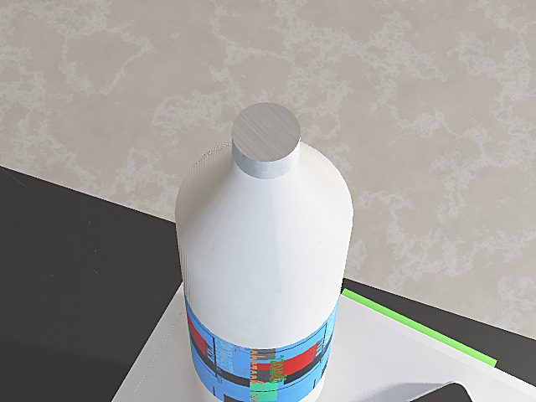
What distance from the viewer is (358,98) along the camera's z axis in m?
2.09

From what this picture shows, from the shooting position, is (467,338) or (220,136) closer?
(467,338)

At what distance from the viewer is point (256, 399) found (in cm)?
72.2

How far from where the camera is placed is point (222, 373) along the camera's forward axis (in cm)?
69.7

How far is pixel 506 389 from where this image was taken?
796mm

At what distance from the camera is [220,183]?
1.810 ft

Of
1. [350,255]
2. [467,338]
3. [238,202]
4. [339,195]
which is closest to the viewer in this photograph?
[238,202]

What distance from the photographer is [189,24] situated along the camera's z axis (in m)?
2.15

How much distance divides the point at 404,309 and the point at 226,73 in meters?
1.00

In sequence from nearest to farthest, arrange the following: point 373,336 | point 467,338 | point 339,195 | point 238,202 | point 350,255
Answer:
point 238,202, point 339,195, point 373,336, point 467,338, point 350,255

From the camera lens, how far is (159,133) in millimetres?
2050

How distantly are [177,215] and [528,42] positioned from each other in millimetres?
1664

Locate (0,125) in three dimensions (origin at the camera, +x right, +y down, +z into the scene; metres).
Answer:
(-0.457, -0.129, 2.053)

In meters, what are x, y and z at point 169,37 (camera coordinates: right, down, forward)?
(-0.175, -0.291, 2.139)

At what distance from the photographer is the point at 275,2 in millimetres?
2176

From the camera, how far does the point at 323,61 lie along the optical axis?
83.49 inches

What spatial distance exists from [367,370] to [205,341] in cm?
16.9

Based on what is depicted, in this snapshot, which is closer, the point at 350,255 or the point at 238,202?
the point at 238,202

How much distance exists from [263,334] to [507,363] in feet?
1.96

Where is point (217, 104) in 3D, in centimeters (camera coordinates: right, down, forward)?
(-8.8, -16.7, 207.8)

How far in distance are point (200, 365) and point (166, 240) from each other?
0.50 meters

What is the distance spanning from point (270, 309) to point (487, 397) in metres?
0.26
